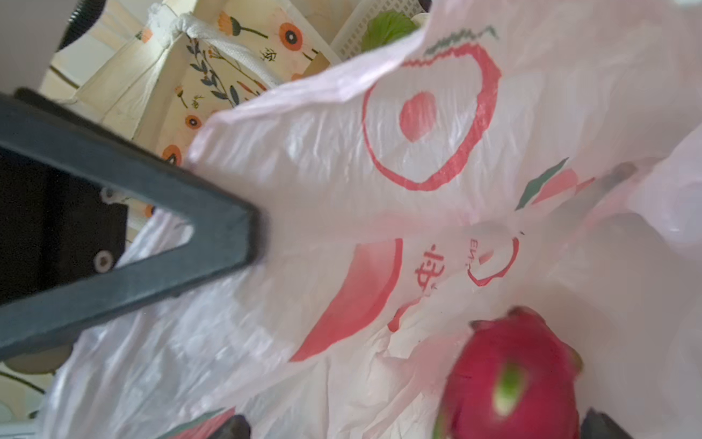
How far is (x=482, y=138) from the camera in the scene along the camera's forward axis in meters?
0.113

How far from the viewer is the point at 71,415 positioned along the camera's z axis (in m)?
0.107

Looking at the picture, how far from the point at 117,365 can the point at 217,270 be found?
3.8 centimetres

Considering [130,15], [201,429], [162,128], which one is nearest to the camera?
[201,429]

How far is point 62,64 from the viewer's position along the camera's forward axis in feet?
1.694

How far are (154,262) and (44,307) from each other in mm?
24

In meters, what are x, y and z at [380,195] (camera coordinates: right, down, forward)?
(0.010, -0.007, 0.112)

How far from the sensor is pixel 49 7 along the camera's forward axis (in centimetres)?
13.3

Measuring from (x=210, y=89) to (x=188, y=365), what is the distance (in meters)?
0.336

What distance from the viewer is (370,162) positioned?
107 mm

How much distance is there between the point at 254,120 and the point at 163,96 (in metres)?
0.300

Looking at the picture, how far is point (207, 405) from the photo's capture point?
4.65 inches

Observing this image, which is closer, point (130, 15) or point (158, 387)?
point (158, 387)

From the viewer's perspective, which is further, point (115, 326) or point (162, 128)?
point (162, 128)

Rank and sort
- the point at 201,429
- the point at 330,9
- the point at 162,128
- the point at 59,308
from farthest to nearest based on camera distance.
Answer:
the point at 330,9 > the point at 162,128 > the point at 201,429 > the point at 59,308

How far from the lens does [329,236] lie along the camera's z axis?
0.112 m

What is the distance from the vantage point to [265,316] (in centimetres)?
11.2

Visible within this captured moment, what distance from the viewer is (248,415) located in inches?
6.29

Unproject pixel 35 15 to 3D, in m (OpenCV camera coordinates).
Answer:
(-0.093, -0.057, 0.130)

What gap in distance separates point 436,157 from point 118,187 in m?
0.085

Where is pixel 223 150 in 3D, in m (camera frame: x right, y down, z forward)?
(-0.032, -0.017, 0.105)

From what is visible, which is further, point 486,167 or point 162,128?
point 162,128

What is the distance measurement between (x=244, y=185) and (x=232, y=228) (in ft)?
0.038
